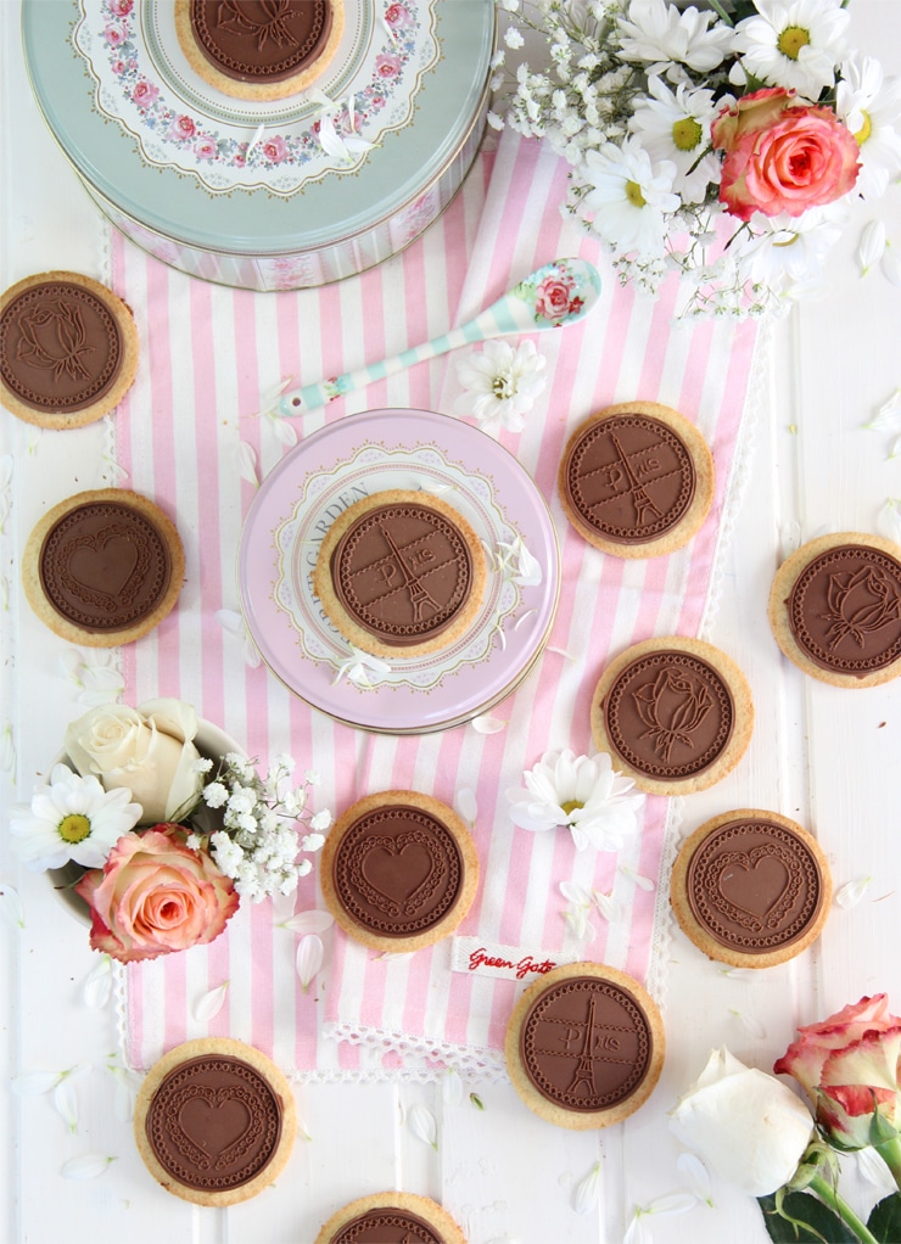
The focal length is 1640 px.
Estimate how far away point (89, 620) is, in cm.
72.5
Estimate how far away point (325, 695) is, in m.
0.69
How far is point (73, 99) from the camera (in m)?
0.67
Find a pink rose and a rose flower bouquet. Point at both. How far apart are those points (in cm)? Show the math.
Pink rose: at (156, 896), depth ≈ 60.5 cm
Rose flower bouquet: at (164, 829), depth ≈ 62.4 cm
Difference across the image ≈ 2.2 cm
Depth difference = 62.4 − 60.5 = 1.9 cm
Straight-line distance = √(difference across the image² + depth difference²) = √(2.2² + 1.9²) = 2.9 cm
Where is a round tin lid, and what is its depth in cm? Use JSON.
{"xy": [368, 474], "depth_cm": 68.4}
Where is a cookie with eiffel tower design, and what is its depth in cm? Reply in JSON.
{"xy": [401, 573], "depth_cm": 66.8}
